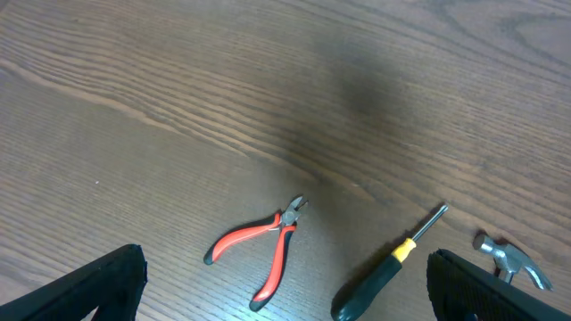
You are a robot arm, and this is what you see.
How far forward, along the gripper's axis, is the pliers located at column 280, row 222 from the tips of the jaws in centimetres?

~15.4 cm

how much do we shift the wrist sideways to center the fingers on the pliers located at column 280, row 222
Use centimetres.

0.6 cm left

